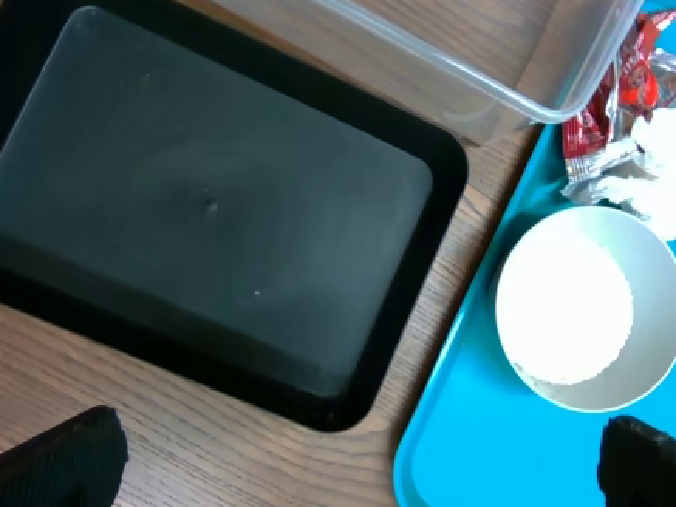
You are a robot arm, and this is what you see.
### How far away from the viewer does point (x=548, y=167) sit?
About 32.9 centimetres.

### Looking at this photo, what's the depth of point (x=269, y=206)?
About 31.9 centimetres.

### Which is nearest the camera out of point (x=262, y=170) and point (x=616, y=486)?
Point (x=616, y=486).

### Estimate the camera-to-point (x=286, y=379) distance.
About 31.5 centimetres.

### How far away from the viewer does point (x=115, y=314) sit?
About 31.0 centimetres.

